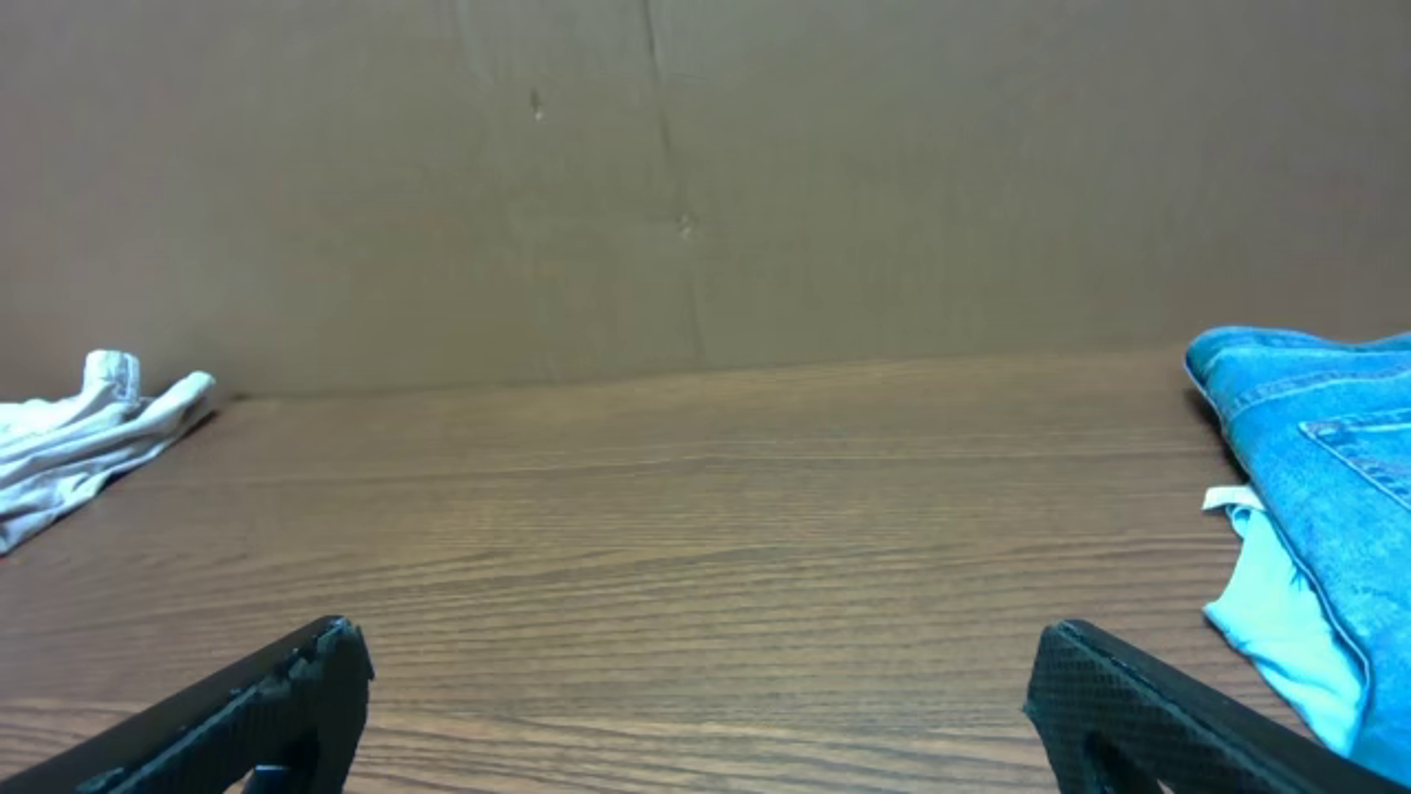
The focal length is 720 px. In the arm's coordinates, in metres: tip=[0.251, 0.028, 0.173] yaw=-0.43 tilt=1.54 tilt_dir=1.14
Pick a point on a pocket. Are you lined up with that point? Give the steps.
Pocket: pixel (1363, 440)
Going straight down, the gripper lands: below the image
Error right in the image: about 0.324 m
Error up in the image: about 0.248 m
Image right, in the arm's axes = (cos(yaw), sin(yaw)) = (cos(-0.43), sin(-0.43)) = (0.909, -0.417)
Image up, in the arm's axes = (-sin(yaw), cos(yaw)) = (0.417, 0.909)
Move = error right * image right + error up * image up = 0.324 * (0.909, -0.417) + 0.248 * (0.417, 0.909) = (0.398, 0.090) m
Target = tip + move = (0.251, 0.028) + (0.398, 0.090) = (0.649, 0.118) m
Distance to move = sqrt(0.398^2 + 0.090^2) = 0.408 m
Lined up (within 0.02 m)? 0.408 >= 0.02, so no
